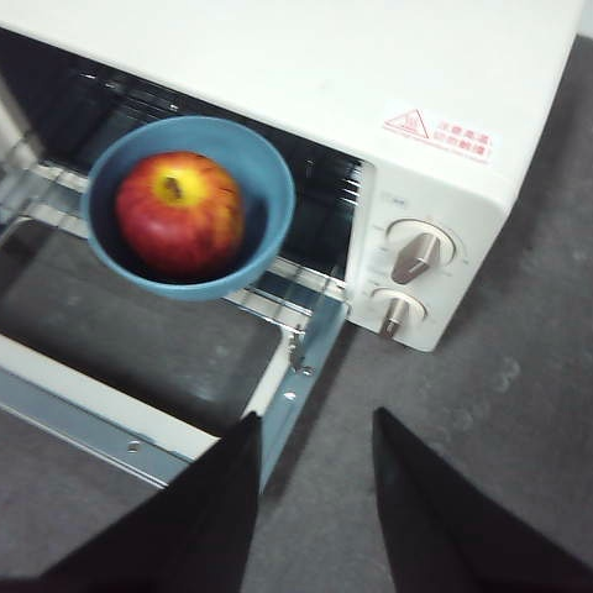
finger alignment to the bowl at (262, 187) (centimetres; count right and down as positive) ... (-3.4, -0.8)
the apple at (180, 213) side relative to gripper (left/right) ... left
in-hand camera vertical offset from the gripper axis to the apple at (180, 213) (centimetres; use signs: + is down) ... -0.3
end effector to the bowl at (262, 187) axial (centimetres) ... 25.3
